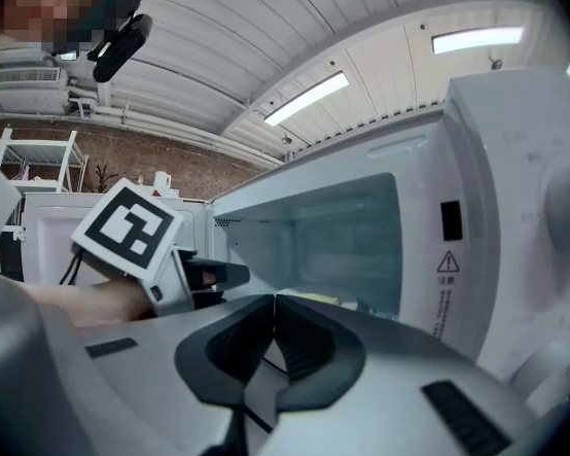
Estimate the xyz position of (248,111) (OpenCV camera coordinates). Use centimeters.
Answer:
(-45.4, -149.4, 165.7)

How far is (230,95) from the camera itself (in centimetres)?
151.4

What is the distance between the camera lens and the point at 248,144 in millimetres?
2724

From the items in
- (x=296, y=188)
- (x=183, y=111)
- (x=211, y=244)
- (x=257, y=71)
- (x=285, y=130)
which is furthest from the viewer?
(x=285, y=130)

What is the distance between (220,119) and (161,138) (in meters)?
0.948

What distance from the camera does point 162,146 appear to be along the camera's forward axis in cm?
165.1

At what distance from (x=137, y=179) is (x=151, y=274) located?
232.7 cm

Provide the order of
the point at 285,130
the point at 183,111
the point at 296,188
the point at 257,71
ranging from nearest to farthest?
the point at 296,188 < the point at 257,71 < the point at 183,111 < the point at 285,130

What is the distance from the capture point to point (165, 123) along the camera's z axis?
1.382 metres

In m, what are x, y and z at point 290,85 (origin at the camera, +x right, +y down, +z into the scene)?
(0.098, -1.726, 1.471)

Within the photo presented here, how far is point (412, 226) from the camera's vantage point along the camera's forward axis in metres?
0.074

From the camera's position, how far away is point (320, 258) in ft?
1.314

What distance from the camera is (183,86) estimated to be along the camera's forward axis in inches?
47.93

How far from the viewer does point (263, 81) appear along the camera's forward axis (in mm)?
1380

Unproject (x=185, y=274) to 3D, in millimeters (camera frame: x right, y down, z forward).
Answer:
(-95, 46, 132)

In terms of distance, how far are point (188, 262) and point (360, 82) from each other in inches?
96.23

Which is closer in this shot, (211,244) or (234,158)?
(211,244)

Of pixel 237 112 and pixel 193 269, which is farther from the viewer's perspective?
pixel 237 112

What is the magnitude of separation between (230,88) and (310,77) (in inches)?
37.95

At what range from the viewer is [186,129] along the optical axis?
1.603 metres

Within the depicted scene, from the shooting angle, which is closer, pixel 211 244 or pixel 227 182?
pixel 211 244

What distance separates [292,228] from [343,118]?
2.610 meters

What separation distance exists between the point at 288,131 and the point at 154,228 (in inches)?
112.50
